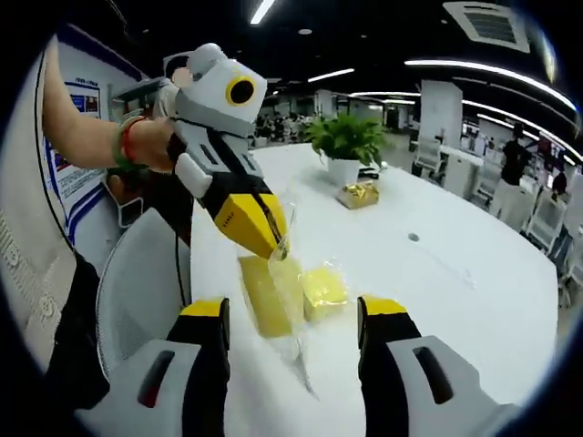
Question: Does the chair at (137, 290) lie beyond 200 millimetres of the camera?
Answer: Yes.

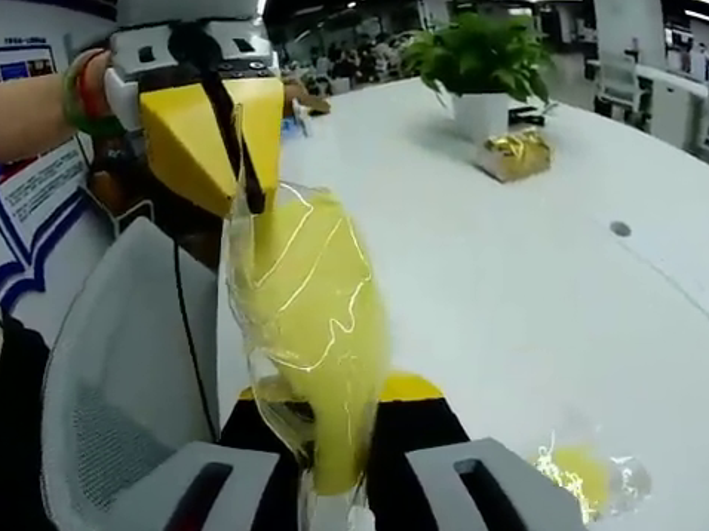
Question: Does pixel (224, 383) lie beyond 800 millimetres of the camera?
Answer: No.

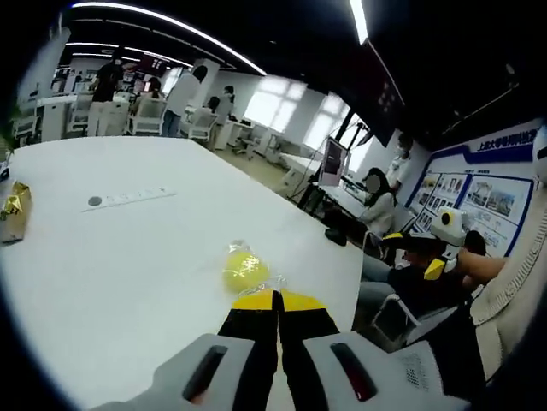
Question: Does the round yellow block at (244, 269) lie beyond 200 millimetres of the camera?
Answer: Yes.

